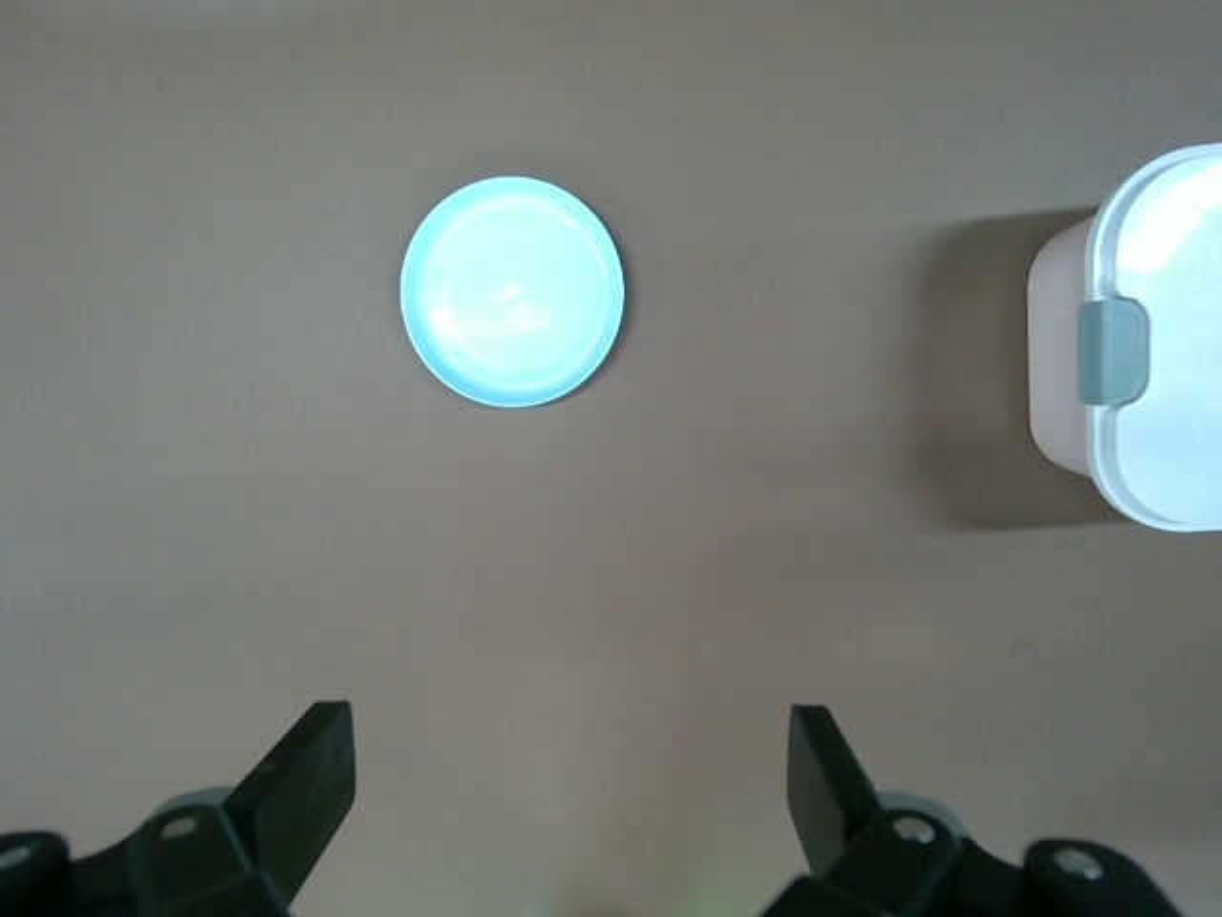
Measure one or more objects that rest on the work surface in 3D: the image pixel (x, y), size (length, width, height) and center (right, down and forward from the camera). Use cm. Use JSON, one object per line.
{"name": "light blue plate", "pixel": [512, 291], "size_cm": [18.0, 17.8, 1.5], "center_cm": [-8.2, -13.6, 61.7]}

